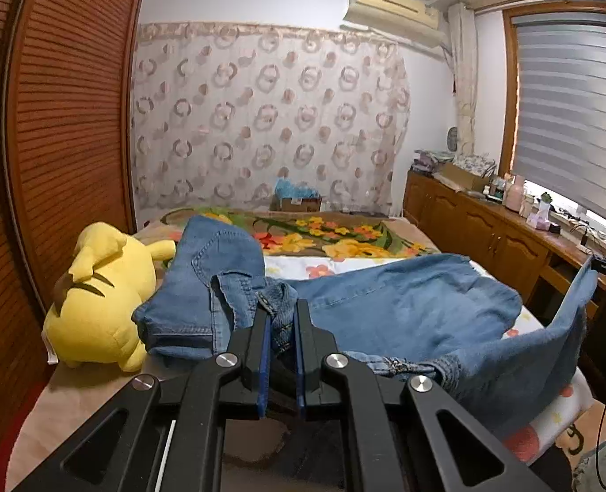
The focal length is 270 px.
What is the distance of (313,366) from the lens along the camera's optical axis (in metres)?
0.077

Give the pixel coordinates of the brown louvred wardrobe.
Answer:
(46, 122)

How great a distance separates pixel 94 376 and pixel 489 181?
2.395 meters

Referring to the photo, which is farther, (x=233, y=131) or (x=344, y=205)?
(x=344, y=205)

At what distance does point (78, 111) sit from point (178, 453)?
3.330ft

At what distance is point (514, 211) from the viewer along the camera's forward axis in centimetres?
140.9

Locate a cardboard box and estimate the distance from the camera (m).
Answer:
(296,201), 2.070 m

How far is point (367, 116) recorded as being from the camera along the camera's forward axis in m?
2.080

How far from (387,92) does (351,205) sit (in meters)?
1.081

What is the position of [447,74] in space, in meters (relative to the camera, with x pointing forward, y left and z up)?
(2.032, -1.479, 1.684)

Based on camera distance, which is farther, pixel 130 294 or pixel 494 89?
pixel 494 89

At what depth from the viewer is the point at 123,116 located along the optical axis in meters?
0.925

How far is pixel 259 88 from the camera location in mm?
1855

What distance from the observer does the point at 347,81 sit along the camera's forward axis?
193.8cm

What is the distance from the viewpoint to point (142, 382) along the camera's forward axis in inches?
2.40

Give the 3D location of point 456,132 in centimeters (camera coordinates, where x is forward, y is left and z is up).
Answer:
(207.1, -143.7, 102.9)

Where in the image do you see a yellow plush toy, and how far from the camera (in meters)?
(103, 294), 0.444 meters

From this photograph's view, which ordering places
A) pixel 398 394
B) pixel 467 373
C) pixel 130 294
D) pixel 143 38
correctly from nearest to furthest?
pixel 398 394 < pixel 467 373 < pixel 130 294 < pixel 143 38

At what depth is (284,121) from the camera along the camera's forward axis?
78.49 inches

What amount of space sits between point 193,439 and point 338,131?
2.294m
